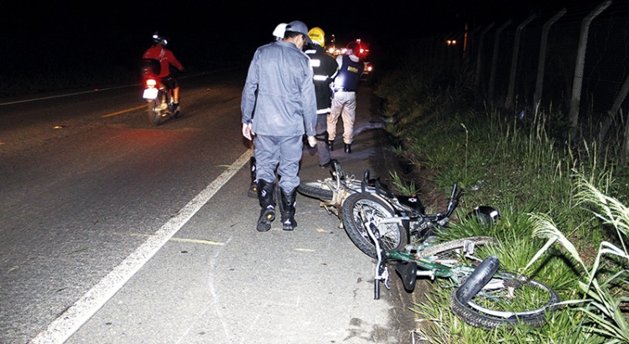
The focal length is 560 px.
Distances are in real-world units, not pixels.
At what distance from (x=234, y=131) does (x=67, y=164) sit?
379cm

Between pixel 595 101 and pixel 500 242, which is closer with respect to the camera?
pixel 500 242

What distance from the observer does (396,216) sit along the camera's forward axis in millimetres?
4605

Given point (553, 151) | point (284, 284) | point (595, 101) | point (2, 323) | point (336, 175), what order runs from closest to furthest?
point (2, 323), point (284, 284), point (336, 175), point (553, 151), point (595, 101)

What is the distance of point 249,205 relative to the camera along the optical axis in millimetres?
6469

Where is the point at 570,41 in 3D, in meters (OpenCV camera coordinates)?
(4.11, -2.09, 8.99)

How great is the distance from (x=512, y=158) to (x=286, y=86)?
346 cm

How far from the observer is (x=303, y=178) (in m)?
7.78

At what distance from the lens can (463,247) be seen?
4090 millimetres

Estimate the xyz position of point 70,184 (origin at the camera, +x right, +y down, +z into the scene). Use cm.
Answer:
(-314, 16, 720)

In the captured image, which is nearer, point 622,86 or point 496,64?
point 622,86

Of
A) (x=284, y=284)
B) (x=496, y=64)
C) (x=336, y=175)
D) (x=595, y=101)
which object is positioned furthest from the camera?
(x=496, y=64)

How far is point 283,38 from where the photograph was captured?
5395mm

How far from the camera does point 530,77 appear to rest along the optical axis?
10.7 metres

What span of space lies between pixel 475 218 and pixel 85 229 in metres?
3.70

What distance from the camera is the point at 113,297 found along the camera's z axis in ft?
13.4

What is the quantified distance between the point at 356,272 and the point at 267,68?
205 centimetres

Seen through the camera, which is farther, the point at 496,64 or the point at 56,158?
the point at 496,64

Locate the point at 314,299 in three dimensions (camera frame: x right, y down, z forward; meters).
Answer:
(0.00, 0.94, 4.12)

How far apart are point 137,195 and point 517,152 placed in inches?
191

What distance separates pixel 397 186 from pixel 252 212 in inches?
81.7

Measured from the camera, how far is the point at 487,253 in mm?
4199

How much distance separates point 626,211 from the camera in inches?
107
